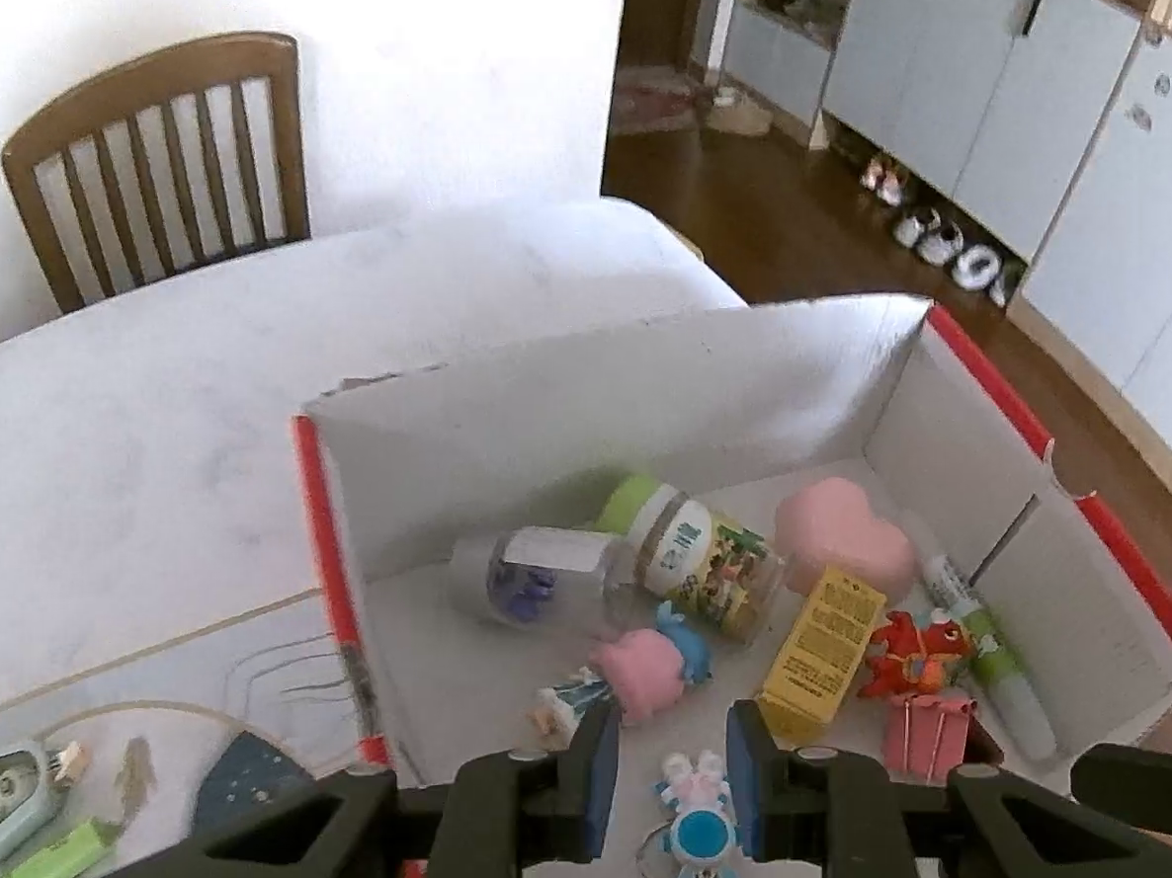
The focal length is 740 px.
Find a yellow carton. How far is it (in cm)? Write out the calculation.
Location: (821, 654)
Edge pixels: (785, 644), (852, 679)
Span in pixels = sqrt((852 - 785)^2 + (679 - 644)^2) = 76 px
Real span ≈ 3.1 cm
Distance = focal length * real span / span in pixels = 740 * 3.1 / 76 = 30.2 cm
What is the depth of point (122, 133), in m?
0.70
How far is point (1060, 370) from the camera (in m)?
1.81
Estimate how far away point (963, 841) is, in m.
0.09
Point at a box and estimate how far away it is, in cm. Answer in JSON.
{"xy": [1126, 547], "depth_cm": 25.5}
